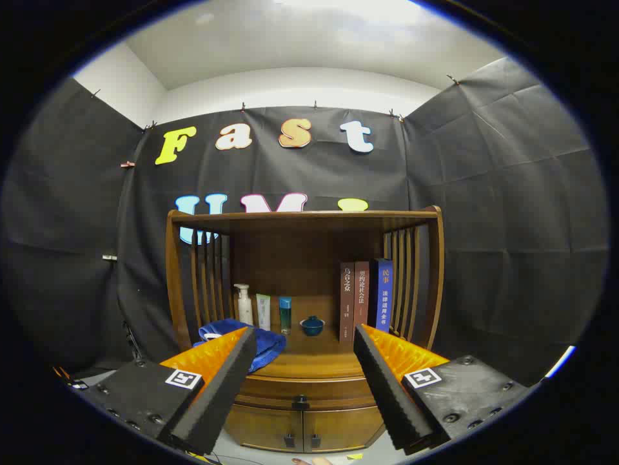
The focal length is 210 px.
[INFO] deeper object, point (x=461, y=146) vs point (x=438, y=366): point (x=461, y=146)
[INFO] deeper object, point (x=259, y=249) vs point (x=427, y=143): point (x=427, y=143)
[INFO] straight-line distance point (x=391, y=128) to point (x=412, y=128): 15.5 centimetres
[INFO] point (x=229, y=93) distance to camera: 126.4 centimetres
[INFO] distance from camera to point (x=412, y=128): 121.4 centimetres
[INFO] distance camera to point (x=391, y=128): 127.9 centimetres
[INFO] point-to-point distance point (x=259, y=249)–point (x=461, y=146): 115.4 centimetres
